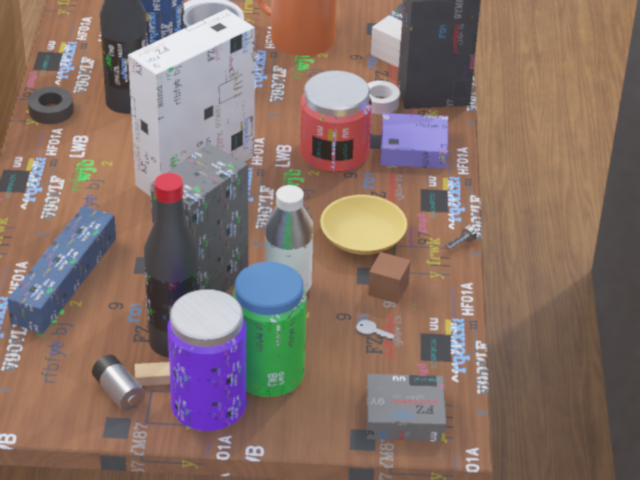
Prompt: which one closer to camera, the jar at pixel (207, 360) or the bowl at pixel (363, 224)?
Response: jar

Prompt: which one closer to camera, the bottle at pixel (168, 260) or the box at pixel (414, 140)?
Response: bottle

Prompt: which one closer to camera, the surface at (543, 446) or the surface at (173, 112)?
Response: surface at (173, 112)

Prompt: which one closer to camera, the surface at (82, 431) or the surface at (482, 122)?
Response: surface at (82, 431)

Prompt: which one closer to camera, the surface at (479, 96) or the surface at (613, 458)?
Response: surface at (613, 458)

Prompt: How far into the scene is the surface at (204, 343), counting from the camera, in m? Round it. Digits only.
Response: 1.8

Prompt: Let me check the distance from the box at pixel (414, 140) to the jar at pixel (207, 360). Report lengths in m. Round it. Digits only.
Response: 0.6

